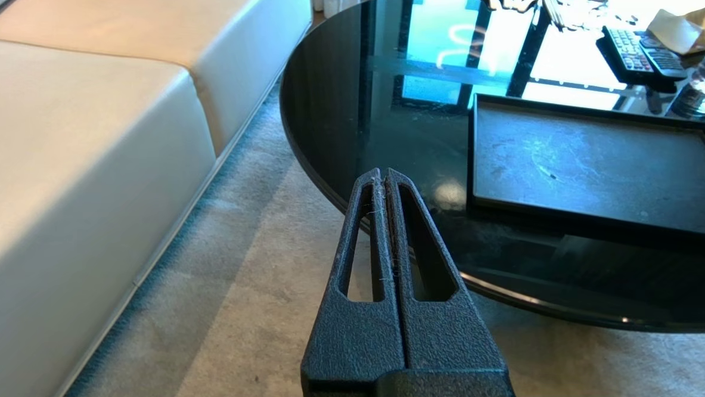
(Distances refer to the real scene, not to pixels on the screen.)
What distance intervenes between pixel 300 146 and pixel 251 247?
504mm

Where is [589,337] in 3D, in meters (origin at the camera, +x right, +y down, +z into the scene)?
(0.512, 0.302, 0.837)

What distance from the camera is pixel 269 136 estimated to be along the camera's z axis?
1.30 meters

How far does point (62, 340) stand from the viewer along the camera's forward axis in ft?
1.95

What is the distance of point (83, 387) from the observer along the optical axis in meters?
0.76

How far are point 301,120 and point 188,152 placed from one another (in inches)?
14.87

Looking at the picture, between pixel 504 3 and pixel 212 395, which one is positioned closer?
pixel 212 395

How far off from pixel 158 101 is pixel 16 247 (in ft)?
1.15

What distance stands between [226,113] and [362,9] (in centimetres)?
41.7

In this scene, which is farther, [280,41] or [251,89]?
[280,41]

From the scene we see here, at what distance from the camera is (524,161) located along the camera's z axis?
1.802 ft

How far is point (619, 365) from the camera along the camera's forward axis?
2.613ft

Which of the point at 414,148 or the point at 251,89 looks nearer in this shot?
the point at 414,148

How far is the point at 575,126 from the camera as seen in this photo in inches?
23.96

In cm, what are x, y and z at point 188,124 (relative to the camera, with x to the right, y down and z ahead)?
(-35.9, -16.1, 84.5)

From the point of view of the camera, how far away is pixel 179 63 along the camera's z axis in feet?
2.71

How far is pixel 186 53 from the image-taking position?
0.84 meters

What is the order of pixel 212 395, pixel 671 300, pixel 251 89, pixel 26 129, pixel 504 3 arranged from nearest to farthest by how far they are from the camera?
pixel 671 300
pixel 26 129
pixel 212 395
pixel 504 3
pixel 251 89

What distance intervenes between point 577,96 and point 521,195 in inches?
12.19

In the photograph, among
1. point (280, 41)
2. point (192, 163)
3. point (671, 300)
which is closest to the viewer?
point (671, 300)

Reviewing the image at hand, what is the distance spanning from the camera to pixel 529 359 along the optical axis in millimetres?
806

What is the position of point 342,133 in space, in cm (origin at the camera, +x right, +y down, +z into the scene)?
(-1.5, -9.9, 59.9)

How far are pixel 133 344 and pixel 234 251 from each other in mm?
298
